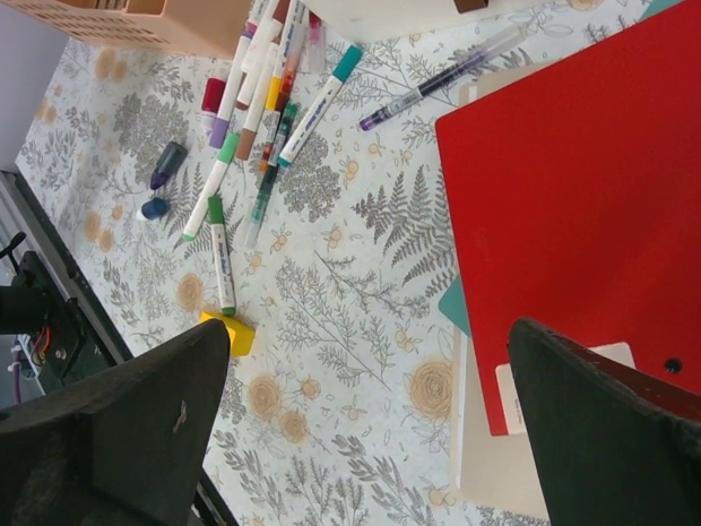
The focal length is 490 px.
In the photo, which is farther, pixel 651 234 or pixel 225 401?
pixel 225 401

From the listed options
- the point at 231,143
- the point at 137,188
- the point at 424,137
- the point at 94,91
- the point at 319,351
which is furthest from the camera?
the point at 94,91

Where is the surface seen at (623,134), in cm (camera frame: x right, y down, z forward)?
(16.5, -7.8, 28.7)

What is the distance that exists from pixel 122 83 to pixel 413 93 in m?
0.432

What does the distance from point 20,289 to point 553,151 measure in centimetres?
65.3

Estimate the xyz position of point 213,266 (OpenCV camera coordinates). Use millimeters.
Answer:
(-140, 4, 507)

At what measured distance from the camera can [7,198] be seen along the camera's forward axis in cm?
78.0

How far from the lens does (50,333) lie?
0.654 m

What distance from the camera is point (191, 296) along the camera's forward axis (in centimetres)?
52.1

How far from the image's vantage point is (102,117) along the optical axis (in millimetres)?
655

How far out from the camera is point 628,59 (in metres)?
0.296

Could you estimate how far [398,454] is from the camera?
0.371 m

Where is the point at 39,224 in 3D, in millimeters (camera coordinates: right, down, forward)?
(-451, -56, 725)

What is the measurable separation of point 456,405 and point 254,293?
21.9 centimetres

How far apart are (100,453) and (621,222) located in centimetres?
28.4

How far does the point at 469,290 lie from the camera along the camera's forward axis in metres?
0.329

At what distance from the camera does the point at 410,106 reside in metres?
0.396

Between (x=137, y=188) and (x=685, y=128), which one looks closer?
(x=685, y=128)

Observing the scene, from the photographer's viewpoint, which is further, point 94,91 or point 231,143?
point 94,91

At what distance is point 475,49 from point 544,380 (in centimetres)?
31.5

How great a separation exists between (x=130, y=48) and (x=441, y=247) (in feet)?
1.667

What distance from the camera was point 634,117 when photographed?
11.23 inches

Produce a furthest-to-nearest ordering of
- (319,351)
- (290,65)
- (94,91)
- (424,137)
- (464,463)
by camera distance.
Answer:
1. (94,91)
2. (290,65)
3. (319,351)
4. (424,137)
5. (464,463)
